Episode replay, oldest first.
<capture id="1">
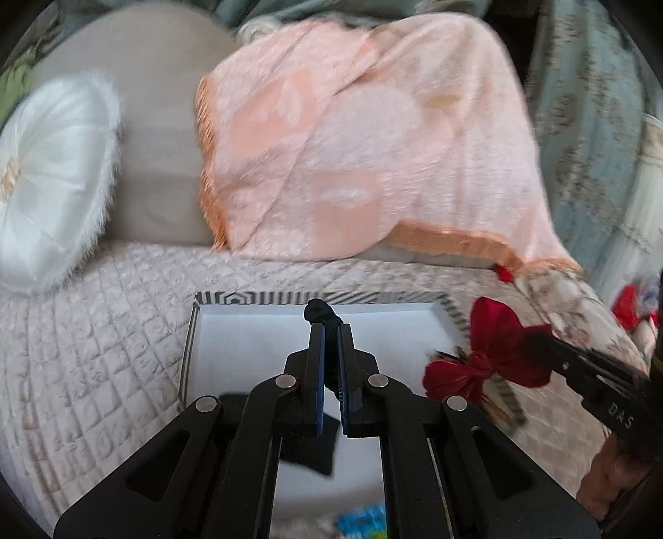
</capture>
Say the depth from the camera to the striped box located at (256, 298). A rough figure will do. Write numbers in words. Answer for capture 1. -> Twenty-eight centimetres.
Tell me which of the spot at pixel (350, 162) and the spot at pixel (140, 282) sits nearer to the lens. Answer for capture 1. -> The spot at pixel (140, 282).
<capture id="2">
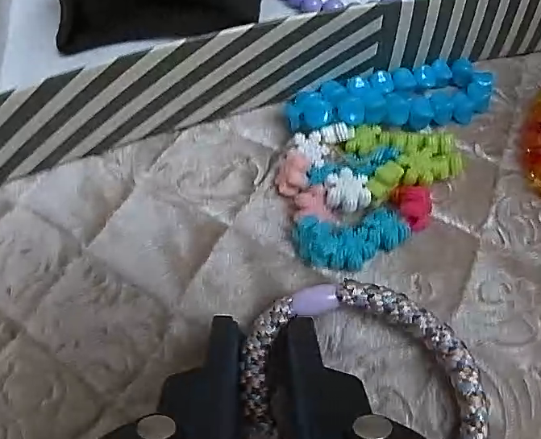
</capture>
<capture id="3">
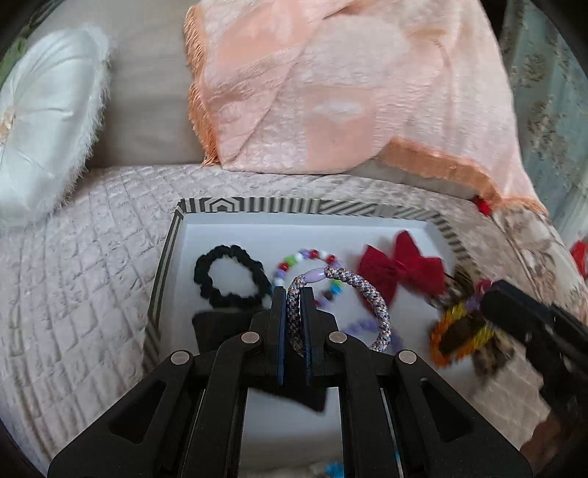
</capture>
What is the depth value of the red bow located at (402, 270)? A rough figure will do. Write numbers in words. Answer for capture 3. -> Twenty-one centimetres.
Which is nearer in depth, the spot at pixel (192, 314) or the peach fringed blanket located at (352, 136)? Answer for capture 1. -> The spot at pixel (192, 314).
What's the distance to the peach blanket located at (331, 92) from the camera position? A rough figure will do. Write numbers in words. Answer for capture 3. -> Twenty-seven centimetres.
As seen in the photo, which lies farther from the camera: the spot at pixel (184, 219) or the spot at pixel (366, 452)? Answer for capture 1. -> The spot at pixel (184, 219).
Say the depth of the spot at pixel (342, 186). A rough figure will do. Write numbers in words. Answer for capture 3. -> Thirty-three centimetres.
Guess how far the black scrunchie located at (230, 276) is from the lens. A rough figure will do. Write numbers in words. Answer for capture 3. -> Twenty centimetres.
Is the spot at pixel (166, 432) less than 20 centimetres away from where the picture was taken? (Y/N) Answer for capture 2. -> Y.
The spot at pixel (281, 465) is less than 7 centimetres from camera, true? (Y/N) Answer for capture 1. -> N.
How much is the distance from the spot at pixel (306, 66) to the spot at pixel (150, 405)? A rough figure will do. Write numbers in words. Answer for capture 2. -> Eleven centimetres.
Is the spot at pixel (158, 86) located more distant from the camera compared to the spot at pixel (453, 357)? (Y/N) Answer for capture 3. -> Y.
